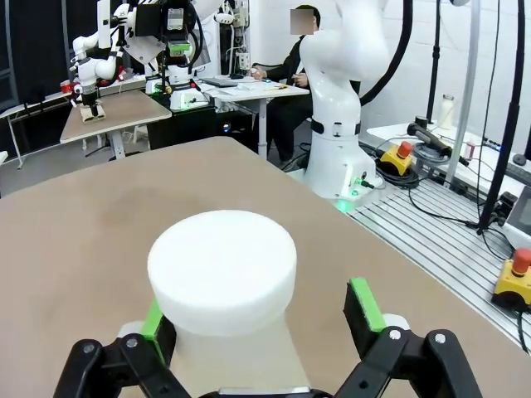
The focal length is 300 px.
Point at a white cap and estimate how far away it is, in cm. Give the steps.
Pixel: (221, 267)
Edges: (148, 273), (294, 273)
Apparent size = 294 - 148 = 146 px
Actual size ≈ 5.2 cm
Distance = focal length * actual size / apparent size = 300 * 5.2 / 146 = 10.7 cm
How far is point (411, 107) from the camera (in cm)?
210.6
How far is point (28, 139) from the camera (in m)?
2.933
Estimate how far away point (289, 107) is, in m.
2.234
